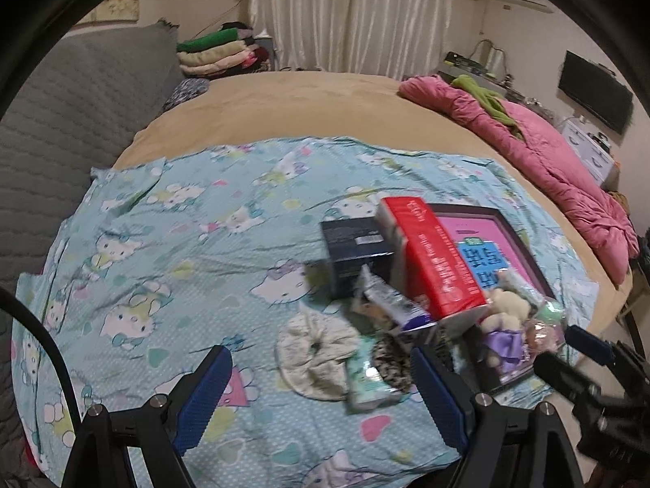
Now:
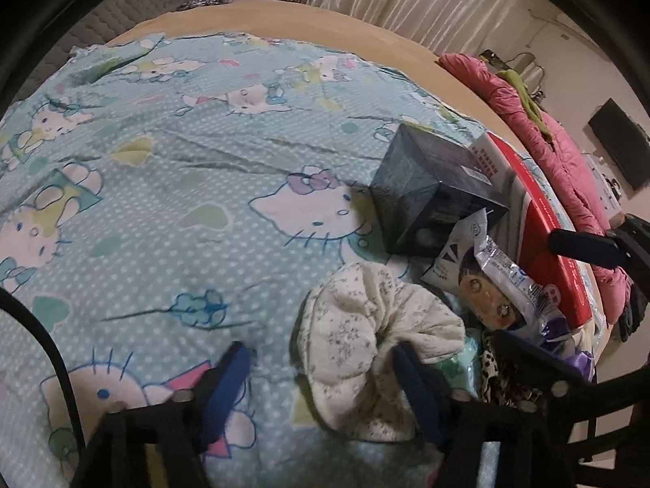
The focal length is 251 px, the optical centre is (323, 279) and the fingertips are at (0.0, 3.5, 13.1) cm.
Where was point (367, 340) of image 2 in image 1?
[301, 347]
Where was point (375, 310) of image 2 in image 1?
[308, 333]
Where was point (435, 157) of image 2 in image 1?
[334, 243]
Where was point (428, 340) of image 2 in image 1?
[339, 346]
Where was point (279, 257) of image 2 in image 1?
[265, 315]
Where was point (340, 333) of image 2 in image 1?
[290, 345]
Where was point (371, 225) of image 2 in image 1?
[318, 286]
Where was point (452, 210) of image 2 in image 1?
[351, 269]
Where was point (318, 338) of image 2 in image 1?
[281, 349]
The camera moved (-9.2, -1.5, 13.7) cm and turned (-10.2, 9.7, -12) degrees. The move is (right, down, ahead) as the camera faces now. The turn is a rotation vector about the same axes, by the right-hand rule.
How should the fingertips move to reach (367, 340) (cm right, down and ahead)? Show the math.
In image 1: (301, 347)
Lens distortion: small
Without the rotation = (301, 347) rotated by (10.2, -9.7, 12) degrees = (249, 292)
Parallax in x = 249 - 367 = -118 px
Pixels from centre = 249 - 323 = -74 px
Depth = (focal length * move right - pixels from centre * move ahead) / parallax = (251 * (-9.2) - (-74) * 13.7) / (-118) = (-2309.2 - (-1013.8)) / (-118) = -1295.4 / (-118) = 11.0 cm
Right of the camera = (x - centre x) * depth / focal length = (367 - 323) * 11.0 / 251 = 1.9 cm
Down from the camera = (y - centre y) * depth / focal length = (340 - 279) * 11.0 / 251 = 2.7 cm
From the fingertips = (right, down, depth) - fingertips = (1.9, 2.7, 11.0) - (0.0, 3.5, 13.1) = (1.9, -0.8, -2.1) cm
Between the fingers? maybe
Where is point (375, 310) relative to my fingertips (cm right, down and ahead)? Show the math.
In image 1: (308, 333)
Lens distortion: small
Without the rotation = (308, 333) rotated by (10.2, -9.7, 12) degrees = (259, 280)
Parallax in x = 259 - 375 = -116 px
Pixels from centre = 259 - 323 = -64 px
Depth = (focal length * move right - pixels from centre * move ahead) / parallax = (251 * (-9.2) - (-64) * 13.7) / (-116) = (-2309.2 - (-876.8)) / (-116) = -1432.4 / (-116) = 12.3 cm
Right of the camera = (x - centre x) * depth / focal length = (375 - 323) * 12.3 / 251 = 2.5 cm
Down from the camera = (y - centre y) * depth / focal length = (310 - 279) * 12.3 / 251 = 1.5 cm
From the fingertips = (right, down, depth) - fingertips = (2.5, 1.5, 12.3) - (0.0, 3.5, 13.1) = (2.5, -2.0, -0.8) cm
Between the fingers? no
